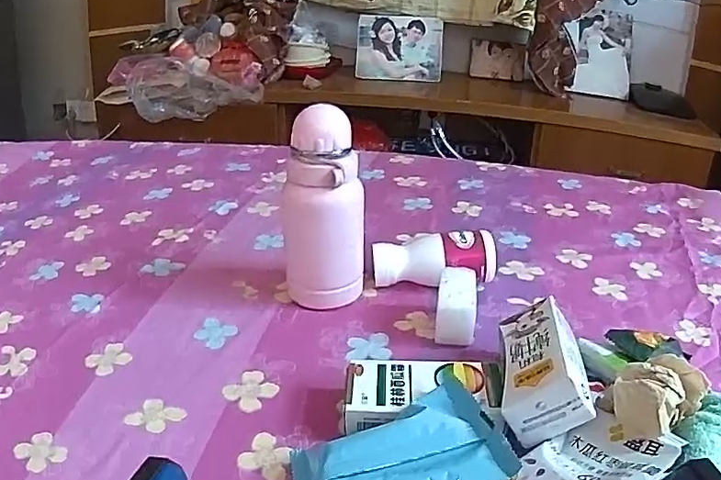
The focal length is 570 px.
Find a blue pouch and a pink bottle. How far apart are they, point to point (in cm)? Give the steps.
Blue pouch: at (438, 456), depth: about 30.1 cm
Pink bottle: at (321, 195), depth: about 42.6 cm
Difference across the image: about 18.8 cm
Depth difference = 42.6 - 30.1 = 12.5 cm
Straight-line distance = sqrt(difference across the image^2 + depth difference^2) = sqrt(18.8^2 + 12.5^2) = 22.6 cm
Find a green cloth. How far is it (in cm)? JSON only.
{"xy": [714, 435], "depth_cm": 29.7}
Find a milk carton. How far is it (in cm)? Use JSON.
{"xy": [546, 385], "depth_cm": 32.1}
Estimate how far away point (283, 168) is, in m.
0.780
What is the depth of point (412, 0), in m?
1.490
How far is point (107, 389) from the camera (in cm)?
37.0
